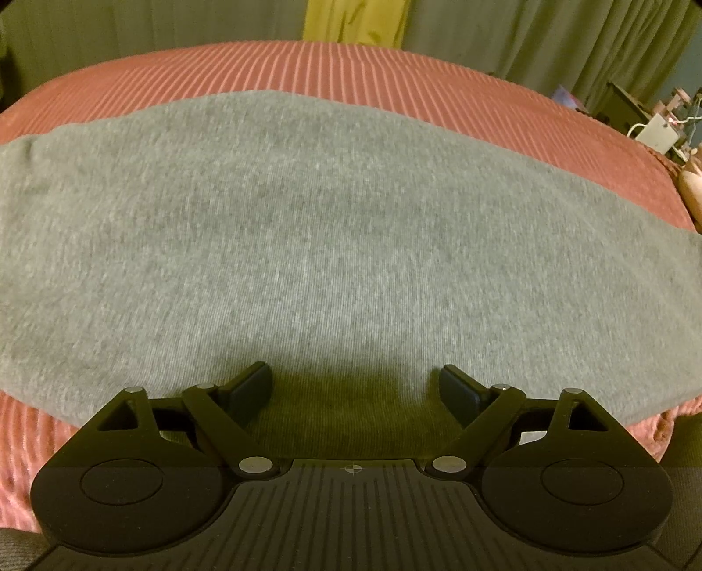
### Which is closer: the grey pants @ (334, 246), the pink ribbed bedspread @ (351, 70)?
The grey pants is in front.

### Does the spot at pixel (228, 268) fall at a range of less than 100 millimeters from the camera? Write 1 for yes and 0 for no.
0

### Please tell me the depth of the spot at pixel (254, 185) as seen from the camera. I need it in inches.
It's 7.1 inches away.

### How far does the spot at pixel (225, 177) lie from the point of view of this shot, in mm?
Roughly 177 millimeters.

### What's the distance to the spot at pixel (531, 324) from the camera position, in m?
I'd estimate 0.183 meters.

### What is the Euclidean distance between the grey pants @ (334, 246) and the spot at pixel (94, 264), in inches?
Somewhere around 5.6 inches.

